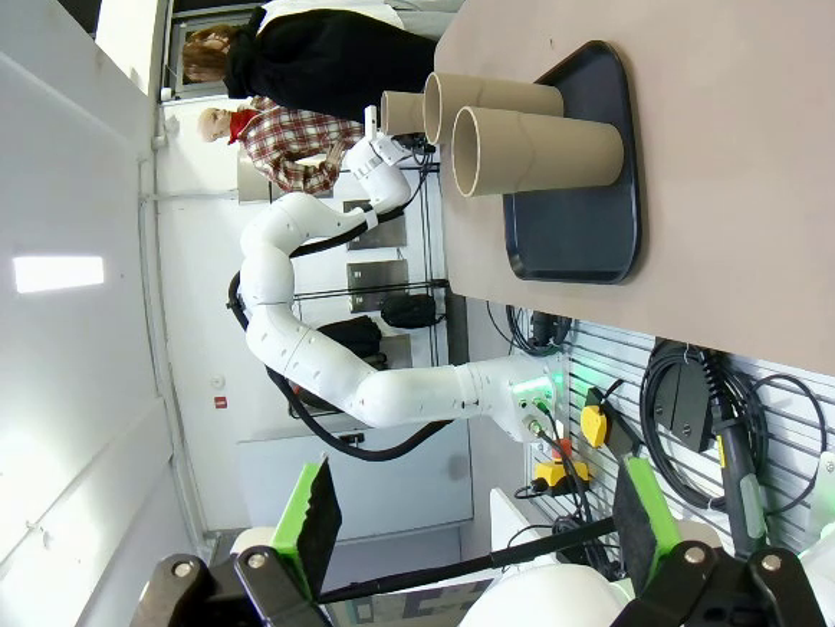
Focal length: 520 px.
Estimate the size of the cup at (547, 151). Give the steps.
True size ~ 17.4 cm
Opposite edges: (451, 151), (623, 151)
Size in the image = 623 - 451 = 172 px
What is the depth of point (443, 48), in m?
1.028
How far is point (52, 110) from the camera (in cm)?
202.0
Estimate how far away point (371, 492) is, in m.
4.131
